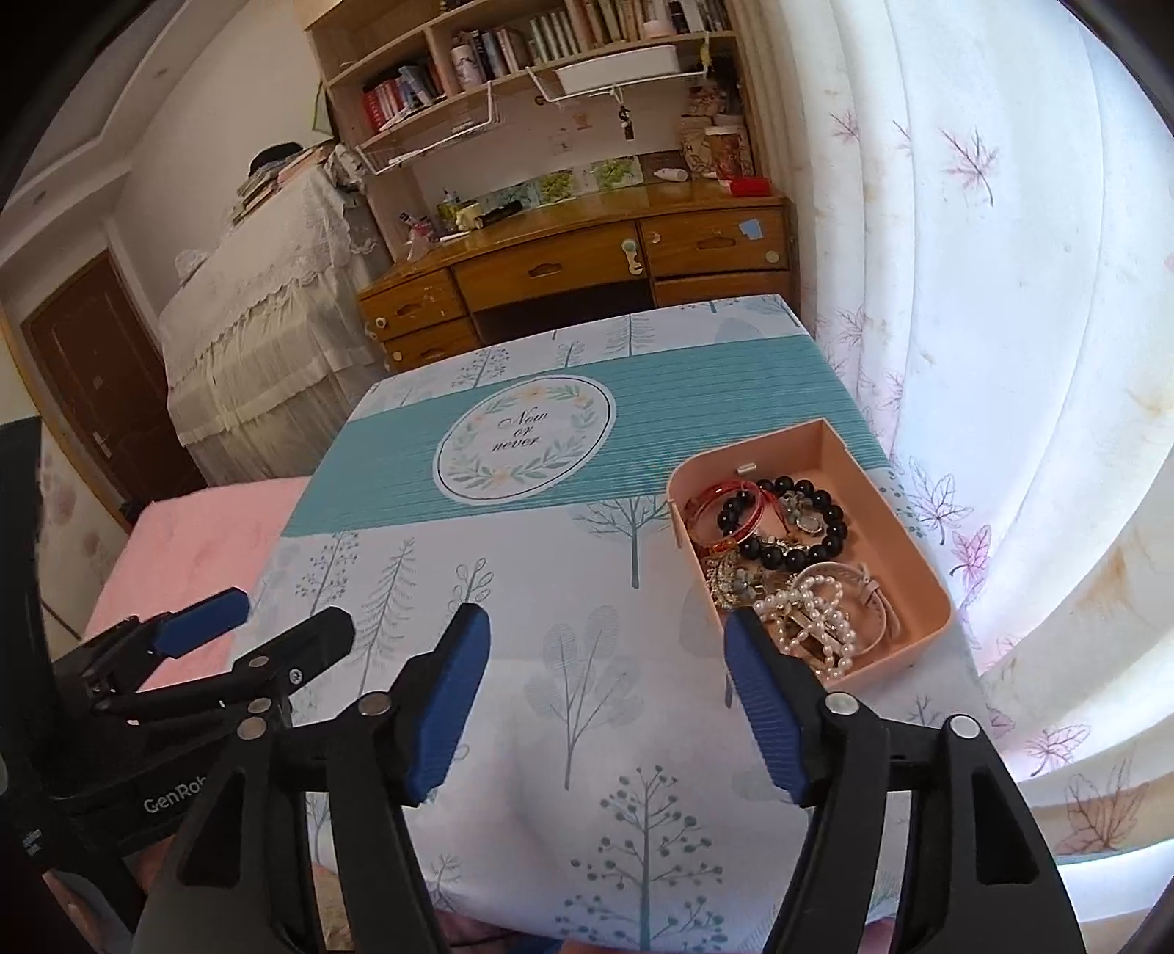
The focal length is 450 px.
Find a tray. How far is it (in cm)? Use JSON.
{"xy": [910, 552], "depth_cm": 22.2}
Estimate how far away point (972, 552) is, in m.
0.388
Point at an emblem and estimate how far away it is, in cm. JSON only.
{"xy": [525, 441], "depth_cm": 45.2}
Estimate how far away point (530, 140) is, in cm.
112.7
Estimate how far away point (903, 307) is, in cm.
44.3
